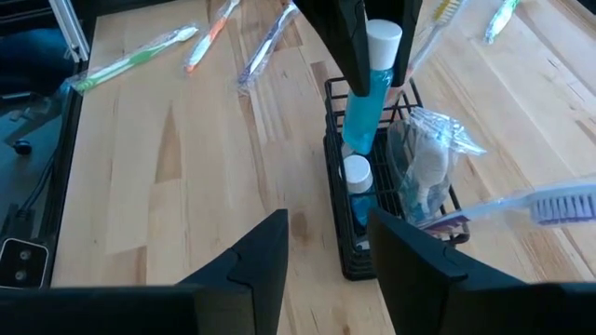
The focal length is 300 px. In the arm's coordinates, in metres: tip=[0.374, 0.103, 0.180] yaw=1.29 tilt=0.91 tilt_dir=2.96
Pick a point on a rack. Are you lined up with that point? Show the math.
Rack: pixel (358, 256)
Where the gripper would land if lowered straight down: (343, 294)
Offset right in the image ≈ 0.015 m
Offset up in the image ≈ 0.024 m
Image right, in the arm's axes = (cos(yaw), sin(yaw)) = (cos(1.29), sin(1.29)) = (0.277, 0.961)
Image up, in the arm's axes = (-sin(yaw), cos(yaw)) = (-0.961, 0.277)
Move = offset right × image right + offset up × image up = 0.015 × (0.277, 0.961) + 0.024 × (-0.961, 0.277) = (-0.019, 0.021) m
Goal = tip + move = (0.374, 0.103) + (-0.019, 0.021) = (0.355, 0.124) m
Distance to move = √((-0.019)² + 0.021²) = 0.028 m
Lined up (within 0.02 m)? 0.028 ≥ 0.02, so no
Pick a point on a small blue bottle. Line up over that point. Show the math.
Small blue bottle: pixel (365, 106)
Where the gripper would land if lowered straight down: (343, 294)
Offset right in the image ≈ 0.022 m
Offset up in the image ≈ 0.089 m
Image right, in the arm's axes = (cos(yaw), sin(yaw)) = (cos(1.29), sin(1.29)) = (0.277, 0.961)
Image up, in the arm's axes = (-sin(yaw), cos(yaw)) = (-0.961, 0.277)
Move = offset right × image right + offset up × image up = 0.022 × (0.277, 0.961) + 0.089 × (-0.961, 0.277) = (-0.079, 0.046) m
Goal = tip + move = (0.374, 0.103) + (-0.079, 0.046) = (0.295, 0.149) m
Distance to move = √((-0.079)² + 0.046²) = 0.091 m
Lined up already (within 0.02 m)? 0.091 ≥ 0.02, so no
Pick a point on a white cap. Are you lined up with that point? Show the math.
White cap: pixel (384, 31)
Where the gripper would land if lowered straight down: (343, 294)
Offset right in the image ≈ 0.033 m
Offset up in the image ≈ 0.107 m
Image right, in the arm's axes = (cos(yaw), sin(yaw)) = (cos(1.29), sin(1.29)) = (0.277, 0.961)
Image up, in the arm's axes = (-sin(yaw), cos(yaw)) = (-0.961, 0.277)
Move = offset right × image right + offset up × image up = 0.033 × (0.277, 0.961) + 0.107 × (-0.961, 0.277) = (-0.094, 0.061) m
Goal = tip + move = (0.374, 0.103) + (-0.094, 0.061) = (0.280, 0.164) m
Distance to move = √((-0.094)² + 0.061²) = 0.112 m
Lined up (within 0.02 m)? 0.112 ≥ 0.02, so no
